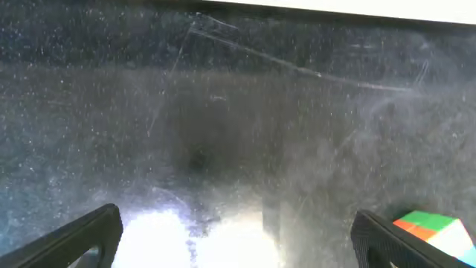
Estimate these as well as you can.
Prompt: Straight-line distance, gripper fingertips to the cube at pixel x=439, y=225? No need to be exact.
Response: 235 mm

